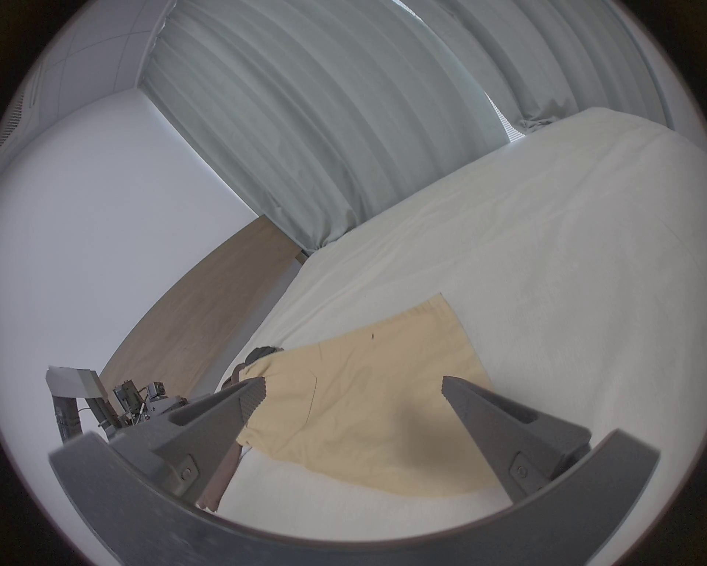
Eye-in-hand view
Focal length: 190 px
1. Compute the depth of the point at (245, 272) in camera coordinates. Round it. Don't use digits.
One hundred five centimetres.
2. Measure how far the point at (380, 335) and the point at (229, 297) are from each other. Round it. Don't use digits.
Ninety-four centimetres.
3. How long would a straight line from the point at (360, 394) to the point at (417, 259) be? Round it. Don't use digits.
Thirty-one centimetres.
4. Need the closer of the point at (417, 259) and the point at (360, 394) to the camera.
The point at (360, 394).
5. Give the depth of the point at (380, 335) relative to the camera. Round it. Don't use digits.
Thirty-two centimetres.
6. So how far away from us is the point at (285, 428) in this picture? Round it. Don't use digits.
Twenty-six centimetres.
